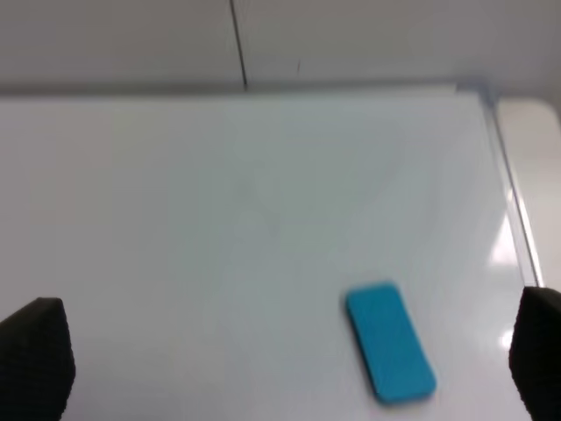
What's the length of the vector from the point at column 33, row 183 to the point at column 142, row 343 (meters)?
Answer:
roughly 0.240 m
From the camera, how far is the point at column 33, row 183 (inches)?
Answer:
About 23.6 in.
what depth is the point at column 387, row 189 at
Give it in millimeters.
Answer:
Approximately 602 mm.
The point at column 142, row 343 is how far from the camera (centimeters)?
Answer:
It's roughly 49.0 cm from the lens.
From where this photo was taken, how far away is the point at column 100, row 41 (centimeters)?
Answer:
59.3 cm or so.
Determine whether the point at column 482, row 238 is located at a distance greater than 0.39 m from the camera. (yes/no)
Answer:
Yes
